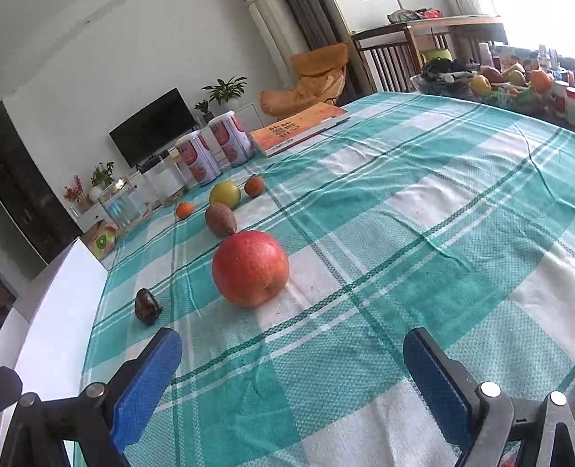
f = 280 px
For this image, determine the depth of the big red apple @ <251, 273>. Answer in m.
From the viewpoint of this photo, the big red apple @ <251, 273> is 0.219 metres away.
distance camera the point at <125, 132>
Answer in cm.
From the lens, the point at <125, 132> is about 248.4 centimetres away.
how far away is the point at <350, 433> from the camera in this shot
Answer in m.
Along the camera's viewing axis, the point at <350, 433> is 0.131 metres out.
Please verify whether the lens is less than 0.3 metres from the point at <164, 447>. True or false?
True.
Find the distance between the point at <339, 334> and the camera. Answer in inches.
Relative to the camera, the point at <339, 334> sits at a depth of 7.6 inches.
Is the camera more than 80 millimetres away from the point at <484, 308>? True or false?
True.
